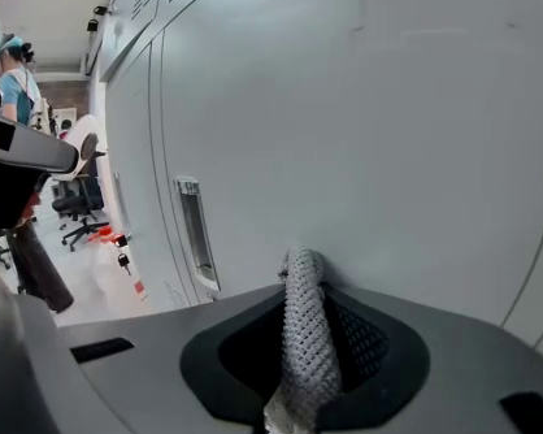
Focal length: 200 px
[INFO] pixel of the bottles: Not in the image
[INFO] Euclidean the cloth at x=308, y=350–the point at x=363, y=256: 0.047 m
